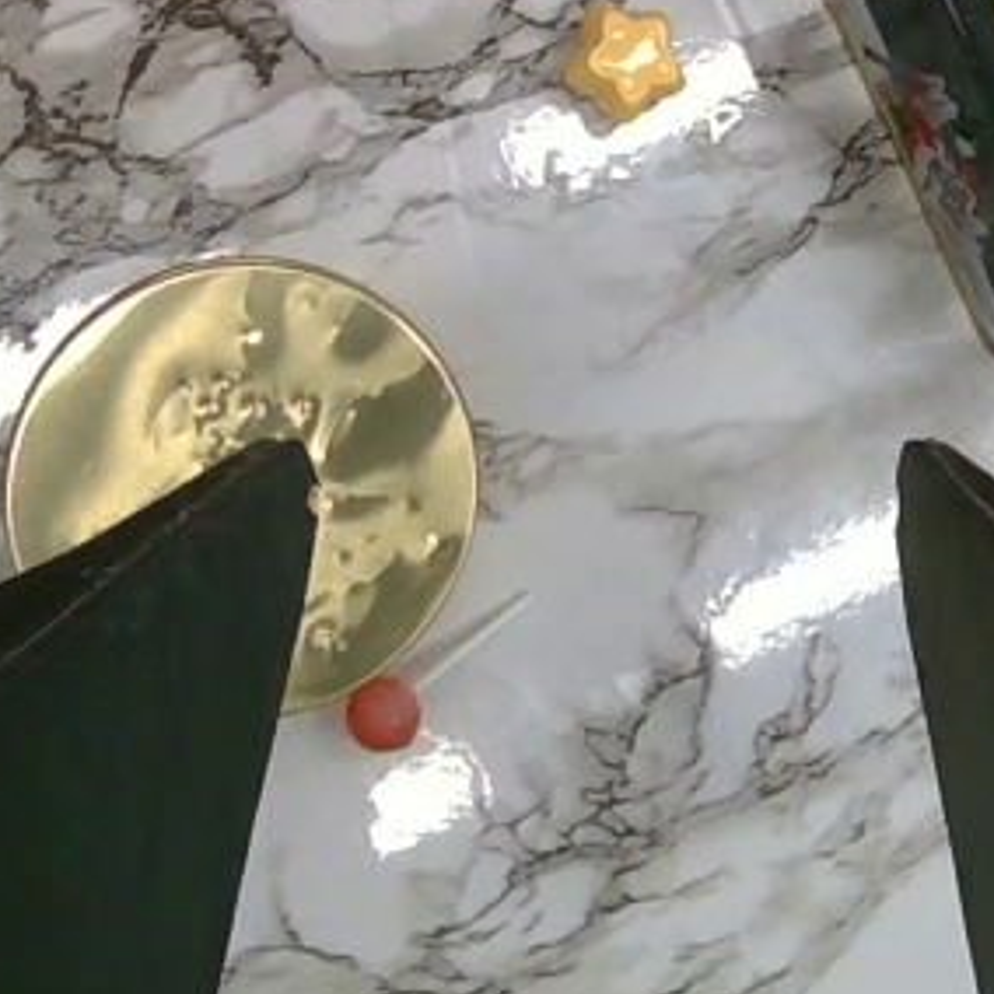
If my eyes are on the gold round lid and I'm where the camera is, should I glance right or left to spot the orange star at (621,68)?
right
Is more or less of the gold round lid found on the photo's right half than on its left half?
less
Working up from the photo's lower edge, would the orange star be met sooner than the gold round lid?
no
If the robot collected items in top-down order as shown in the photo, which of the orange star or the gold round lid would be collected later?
the gold round lid
